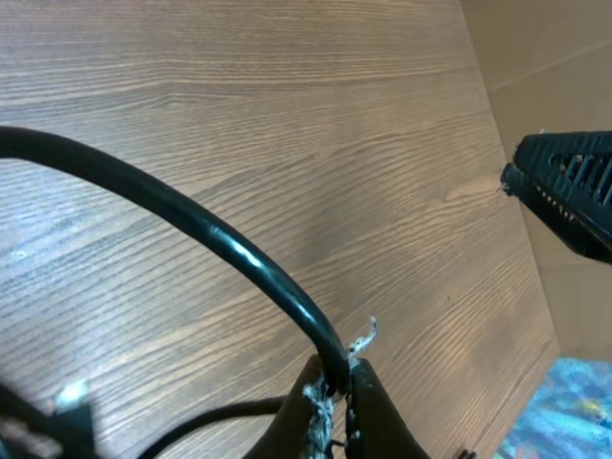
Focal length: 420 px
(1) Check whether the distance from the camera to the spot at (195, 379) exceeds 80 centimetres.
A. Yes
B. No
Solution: B. No
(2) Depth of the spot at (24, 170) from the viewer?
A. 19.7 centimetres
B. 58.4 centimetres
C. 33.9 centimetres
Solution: C. 33.9 centimetres
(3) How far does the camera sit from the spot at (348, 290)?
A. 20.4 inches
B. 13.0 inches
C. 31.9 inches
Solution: A. 20.4 inches
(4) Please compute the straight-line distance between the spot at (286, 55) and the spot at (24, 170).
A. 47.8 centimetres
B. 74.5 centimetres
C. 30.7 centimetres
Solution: C. 30.7 centimetres
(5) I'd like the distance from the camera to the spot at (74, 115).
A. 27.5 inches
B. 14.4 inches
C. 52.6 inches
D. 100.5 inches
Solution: B. 14.4 inches
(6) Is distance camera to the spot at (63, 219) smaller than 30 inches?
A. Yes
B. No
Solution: A. Yes
